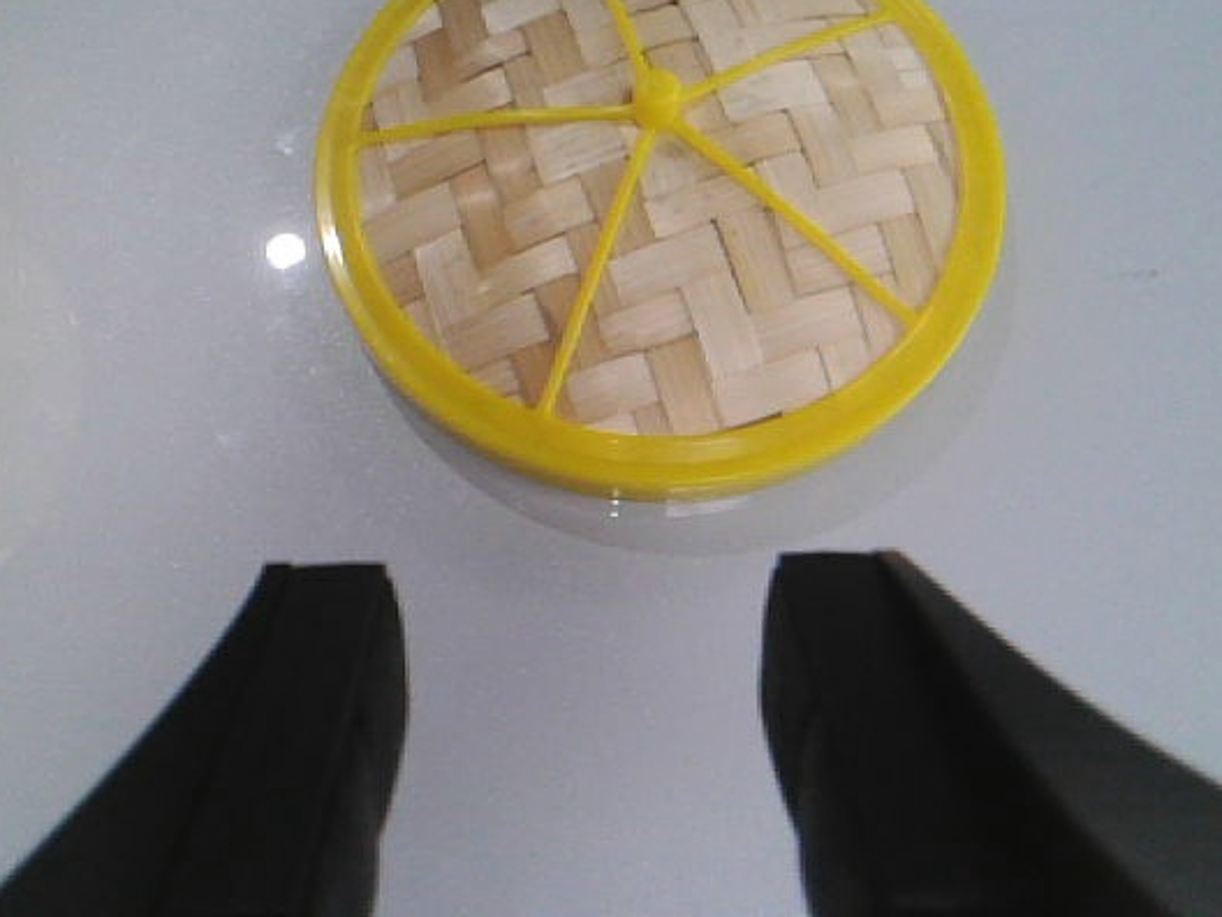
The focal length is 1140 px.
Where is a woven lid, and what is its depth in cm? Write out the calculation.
Location: (658, 170)
Opposite edges: (368, 339), (954, 46)
Apparent size = sqrt((954 - 368)^2 + (339 - 46)^2) = 655 px
Real size ≈ 21.6 cm
Distance = focal length * real size / apparent size = 1140 * 21.6 / 655 = 37.6 cm
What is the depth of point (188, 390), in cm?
35.8
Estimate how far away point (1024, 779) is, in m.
0.08
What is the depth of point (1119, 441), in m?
0.34
